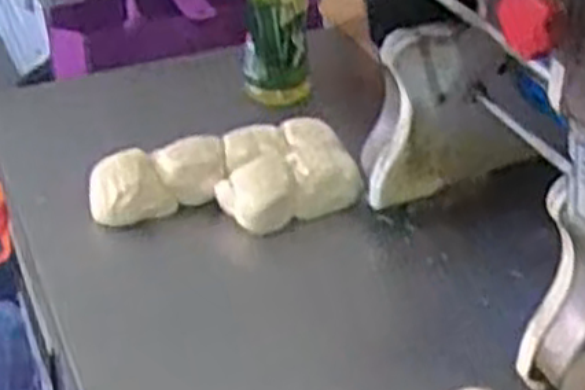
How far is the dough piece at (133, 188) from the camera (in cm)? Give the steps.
Edge pixels: (87, 200), (177, 200)
Physical size: about 7.8 cm
Size in pixels = 177 - 87 = 90 px
Focal length: about 1010 px
Depth = focal length * physical size / size in pixels = 1010 * 7.8 / 90 = 87.5 cm
